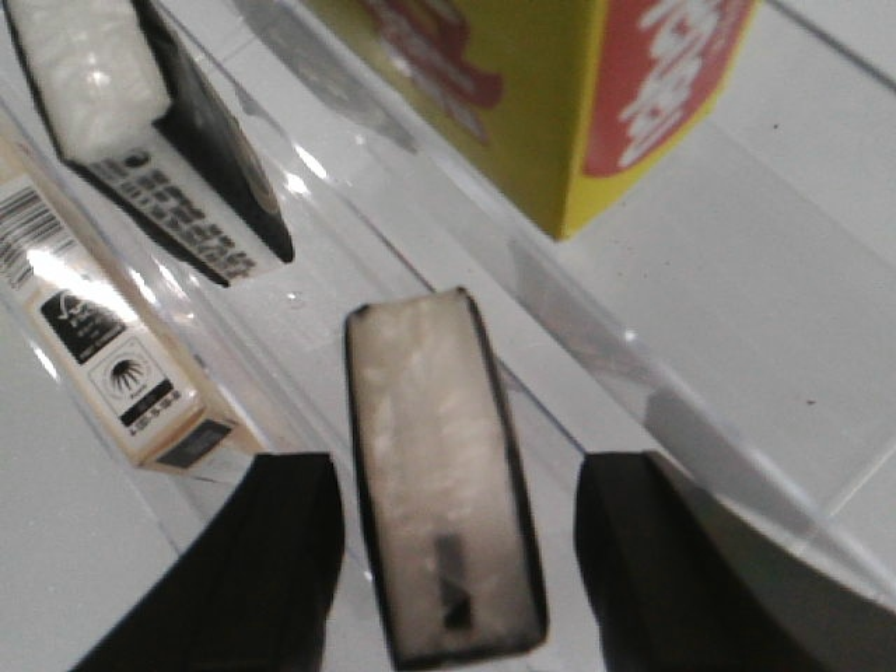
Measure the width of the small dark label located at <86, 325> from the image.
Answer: 1.3 centimetres
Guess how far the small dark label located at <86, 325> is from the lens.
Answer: 18.6 centimetres
